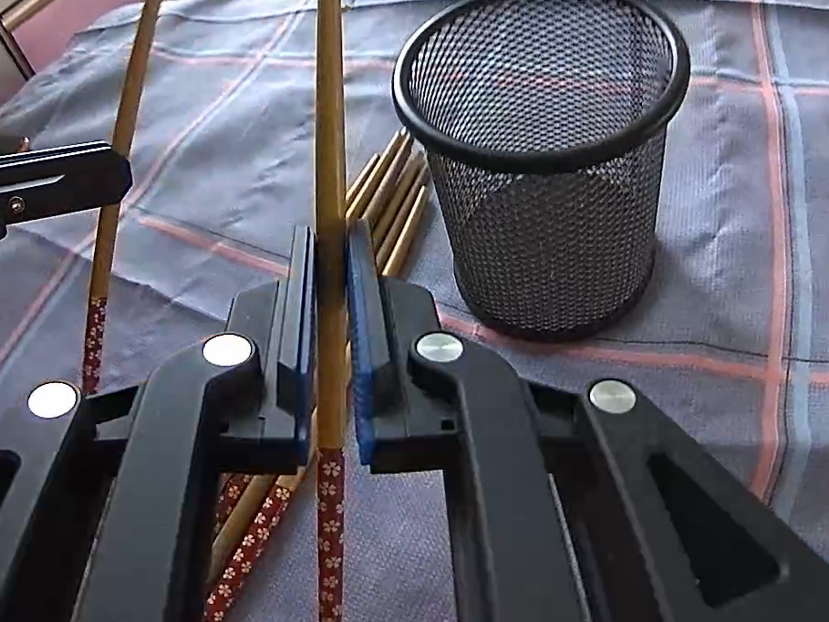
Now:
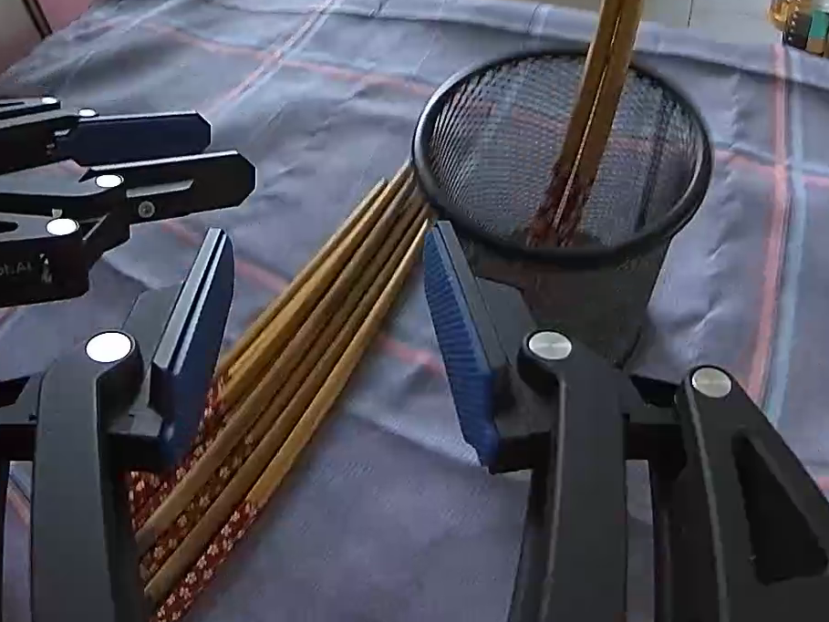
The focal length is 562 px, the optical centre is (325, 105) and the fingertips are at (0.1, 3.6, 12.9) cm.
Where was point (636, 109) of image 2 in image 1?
[609, 28]
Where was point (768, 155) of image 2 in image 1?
[754, 77]
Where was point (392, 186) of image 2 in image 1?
[385, 157]
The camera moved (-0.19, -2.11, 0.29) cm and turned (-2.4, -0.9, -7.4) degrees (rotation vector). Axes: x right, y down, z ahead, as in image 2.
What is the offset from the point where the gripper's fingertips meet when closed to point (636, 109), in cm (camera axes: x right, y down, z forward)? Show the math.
Same point in image 1: (609, 28)
Lens distortion: too large to triangulate
Depth by eye ~ 16.8 cm
Right of the camera ~ 10.4 cm
Down from the camera ~ 0.2 cm
From the fingertips = (right, down, depth) - fingertips = (10.4, 0.2, 16.8) - (0.1, 3.6, 12.9) = (10.3, -3.4, 3.9) cm
Would closing now pinch that exact spot? no
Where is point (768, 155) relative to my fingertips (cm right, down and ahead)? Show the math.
Same point in image 1: (754, 77)
Lens distortion: too large to triangulate
Depth by eye ~ 22.1 cm
Right of the camera ~ 22.7 cm
Down from the camera ~ 2.6 cm
From the fingertips = (right, down, depth) - fingertips = (22.7, 2.6, 22.1) - (0.1, 3.6, 12.9) = (22.6, -1.0, 9.2) cm
Would closing now pinch that exact spot? no
